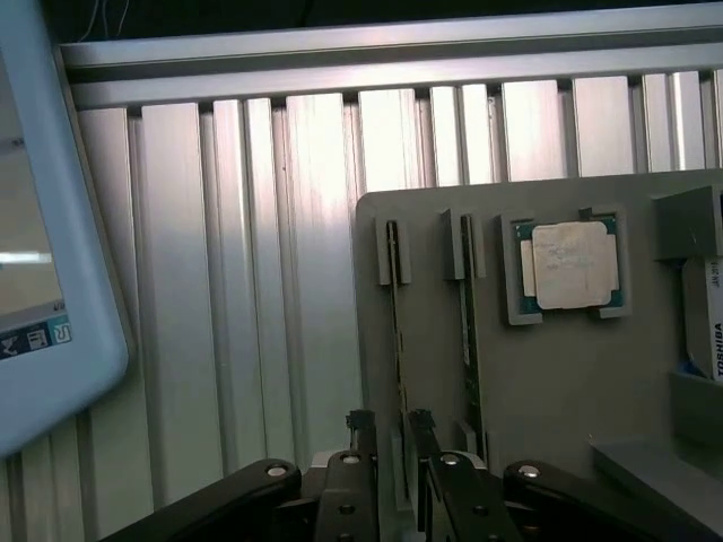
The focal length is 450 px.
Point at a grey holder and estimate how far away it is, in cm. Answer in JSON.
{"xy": [566, 405], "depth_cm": 23.6}
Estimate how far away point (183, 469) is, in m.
0.242
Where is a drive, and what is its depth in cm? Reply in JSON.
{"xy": [712, 329], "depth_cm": 21.3}
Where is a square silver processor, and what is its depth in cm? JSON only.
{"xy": [571, 265], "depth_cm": 22.4}
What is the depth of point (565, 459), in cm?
23.6
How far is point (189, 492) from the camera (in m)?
0.242
